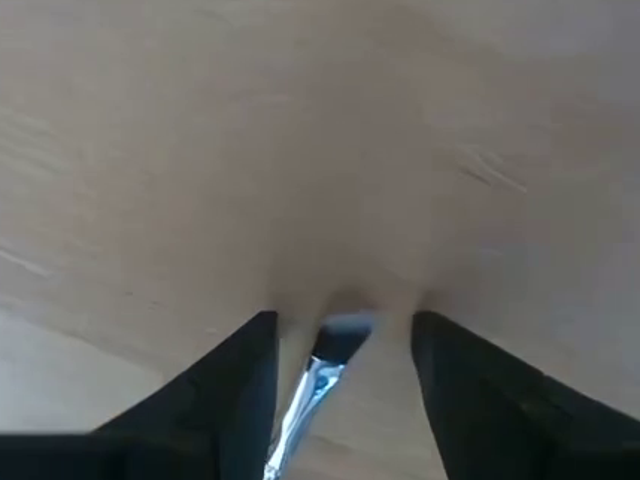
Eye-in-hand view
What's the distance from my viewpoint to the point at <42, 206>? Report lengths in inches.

3.9 in.

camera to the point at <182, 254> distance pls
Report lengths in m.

0.100 m.

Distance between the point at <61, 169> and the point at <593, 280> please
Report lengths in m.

0.107 m.

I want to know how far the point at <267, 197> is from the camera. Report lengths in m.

0.095 m.

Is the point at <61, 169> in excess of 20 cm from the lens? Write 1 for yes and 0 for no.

0

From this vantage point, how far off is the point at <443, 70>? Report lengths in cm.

8.5 cm.

